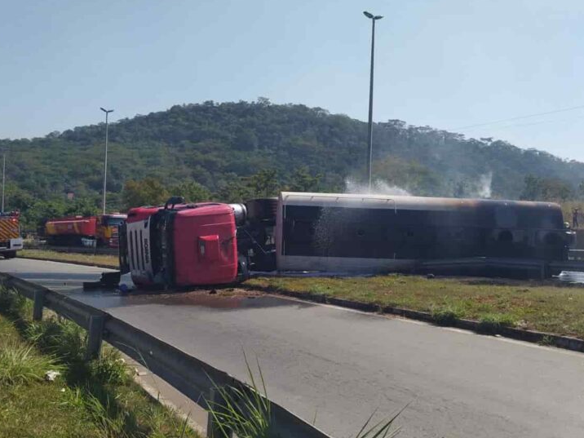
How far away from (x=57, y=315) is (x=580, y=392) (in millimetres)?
6904

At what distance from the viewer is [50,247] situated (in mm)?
56258

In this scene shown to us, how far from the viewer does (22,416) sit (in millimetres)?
6517

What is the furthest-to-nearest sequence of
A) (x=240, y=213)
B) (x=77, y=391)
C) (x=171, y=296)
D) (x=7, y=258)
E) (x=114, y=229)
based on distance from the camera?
(x=114, y=229) → (x=7, y=258) → (x=240, y=213) → (x=171, y=296) → (x=77, y=391)

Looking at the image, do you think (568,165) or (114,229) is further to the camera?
(568,165)

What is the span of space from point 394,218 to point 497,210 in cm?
332

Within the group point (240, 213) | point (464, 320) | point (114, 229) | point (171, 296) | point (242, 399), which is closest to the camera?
point (242, 399)

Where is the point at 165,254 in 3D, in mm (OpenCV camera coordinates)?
(-3198, 905, 18581)

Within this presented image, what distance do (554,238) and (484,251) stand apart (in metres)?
2.19

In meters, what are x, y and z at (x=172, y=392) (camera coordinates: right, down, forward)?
(-1.28, 1.85, 7.88)

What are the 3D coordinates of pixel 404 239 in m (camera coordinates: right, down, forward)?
(3.48, 0.63, 23.07)

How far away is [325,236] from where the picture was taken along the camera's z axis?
74.1 ft

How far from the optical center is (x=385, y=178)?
44.5 m

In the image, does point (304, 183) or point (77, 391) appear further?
point (304, 183)

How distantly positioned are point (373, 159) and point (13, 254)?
25.9 meters

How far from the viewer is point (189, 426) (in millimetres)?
5717

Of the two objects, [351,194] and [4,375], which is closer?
[4,375]

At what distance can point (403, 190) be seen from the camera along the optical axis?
38374 millimetres

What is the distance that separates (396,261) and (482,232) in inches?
111

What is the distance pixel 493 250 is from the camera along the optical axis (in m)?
23.2

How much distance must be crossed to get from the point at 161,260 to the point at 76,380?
36.8 feet

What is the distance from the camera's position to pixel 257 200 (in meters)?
23.2

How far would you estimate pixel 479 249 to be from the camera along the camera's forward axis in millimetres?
23226
